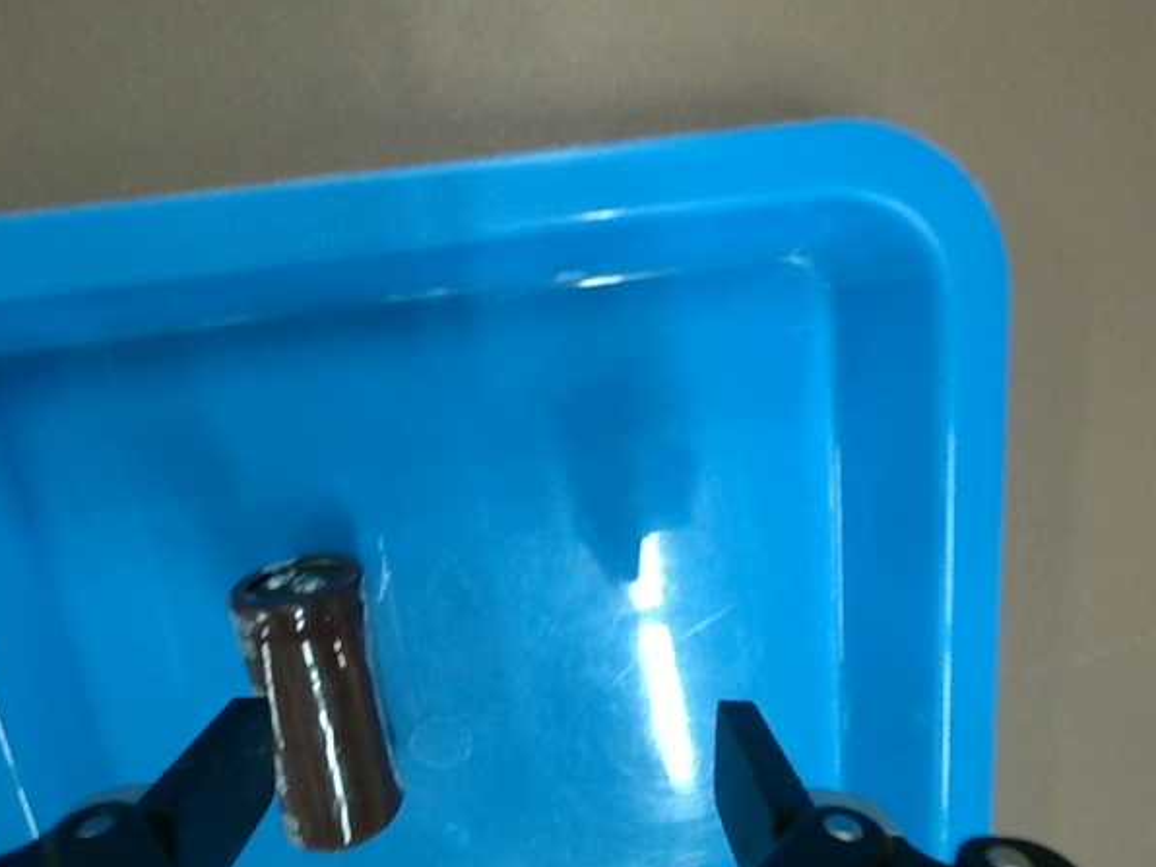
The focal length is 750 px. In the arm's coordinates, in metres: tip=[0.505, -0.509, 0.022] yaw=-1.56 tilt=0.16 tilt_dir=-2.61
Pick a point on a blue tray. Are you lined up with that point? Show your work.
Blue tray: at (885, 237)
Where the gripper would land: (491, 674)
Error right in the picture ≈ 0.083 m
Error up in the picture ≈ 0.105 m
Picture right, in the arm's axes = (cos(yaw), sin(yaw)) = (cos(-1.56), sin(-1.56)) = (0.011, -1.000)
Picture up, in the arm's axes = (-sin(yaw), cos(yaw)) = (1.000, 0.011)
Move = error right · picture right + error up · picture up = 0.083 · (0.011, -1.000) + 0.105 · (1.000, 0.011) = (0.106, -0.082) m
Target = tip + move = (0.505, -0.509) + (0.106, -0.082) = (0.611, -0.591) m
Distance to move = √(0.106² + (-0.082)²) = 0.134 m
Lined up (within 0.02 m)? 0.134 ≥ 0.02, so no
